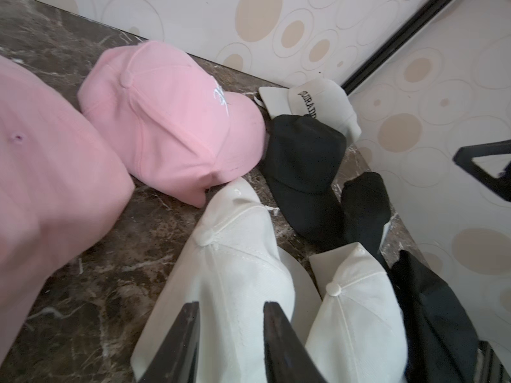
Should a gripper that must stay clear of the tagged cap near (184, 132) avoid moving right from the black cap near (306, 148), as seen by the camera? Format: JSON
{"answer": "no"}

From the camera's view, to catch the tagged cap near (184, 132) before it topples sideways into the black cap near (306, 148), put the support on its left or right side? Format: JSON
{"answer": "right"}

